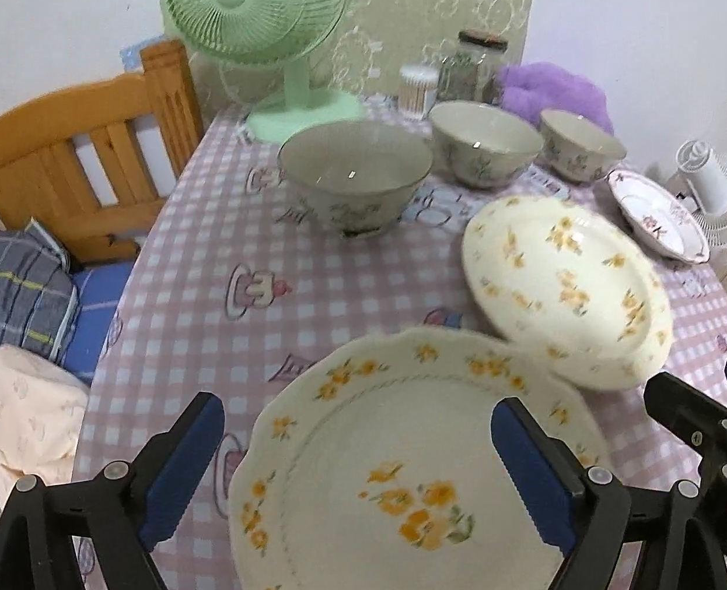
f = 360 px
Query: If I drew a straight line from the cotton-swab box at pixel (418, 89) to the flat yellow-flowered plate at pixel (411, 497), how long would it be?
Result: approx. 48.2 centimeters
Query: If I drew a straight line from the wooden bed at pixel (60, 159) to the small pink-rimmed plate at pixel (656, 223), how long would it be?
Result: approx. 104.9 centimeters
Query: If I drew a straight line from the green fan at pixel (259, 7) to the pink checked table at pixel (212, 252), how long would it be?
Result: approx. 24.7 centimeters
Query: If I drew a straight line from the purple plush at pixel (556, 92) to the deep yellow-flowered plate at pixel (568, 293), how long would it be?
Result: approx. 38.7 centimeters
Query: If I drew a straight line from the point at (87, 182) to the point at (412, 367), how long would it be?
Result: approx. 78.1 centimeters
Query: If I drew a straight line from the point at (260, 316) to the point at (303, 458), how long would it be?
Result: approx. 11.6 centimeters
